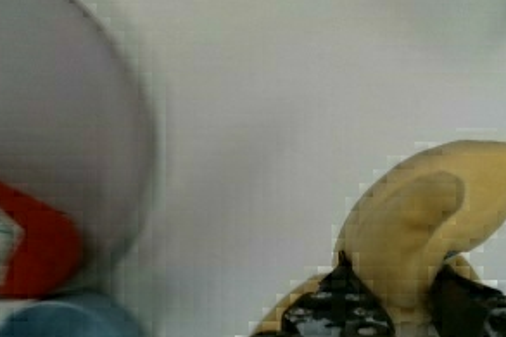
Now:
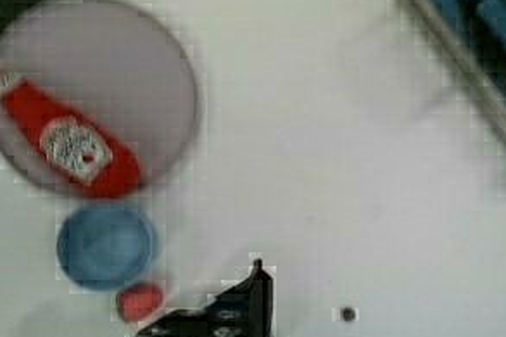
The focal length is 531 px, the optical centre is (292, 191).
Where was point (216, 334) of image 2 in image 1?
on the gripper
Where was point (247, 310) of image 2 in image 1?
on the gripper
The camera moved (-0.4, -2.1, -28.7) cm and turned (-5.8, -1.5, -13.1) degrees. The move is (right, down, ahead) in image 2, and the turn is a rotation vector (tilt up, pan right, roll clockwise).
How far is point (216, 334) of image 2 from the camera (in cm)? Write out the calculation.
Same point in image 1: it moves with the camera, so can't triangulate
Depth by eye ≈ 11.6 cm
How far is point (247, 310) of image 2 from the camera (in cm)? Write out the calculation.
Same point in image 1: it moves with the camera, so can't triangulate
Depth by eye ≈ 12.7 cm
